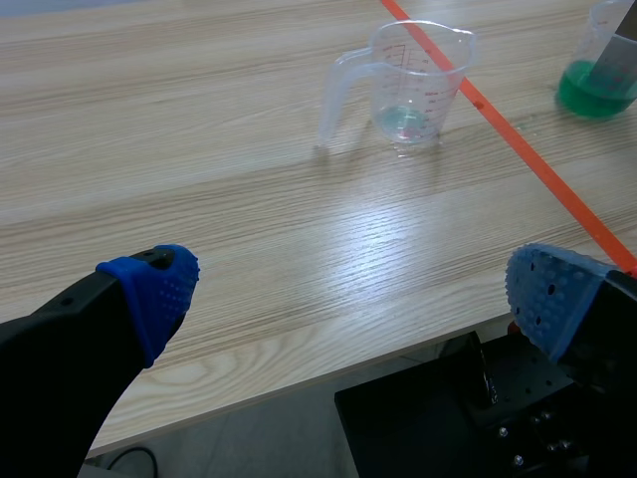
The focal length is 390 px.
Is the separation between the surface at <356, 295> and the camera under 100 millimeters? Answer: no
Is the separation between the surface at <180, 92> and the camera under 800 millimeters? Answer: yes
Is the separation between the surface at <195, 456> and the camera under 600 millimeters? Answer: no
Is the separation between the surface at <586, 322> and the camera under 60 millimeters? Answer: no
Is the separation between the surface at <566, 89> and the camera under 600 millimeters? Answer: yes
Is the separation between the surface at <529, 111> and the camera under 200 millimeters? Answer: no
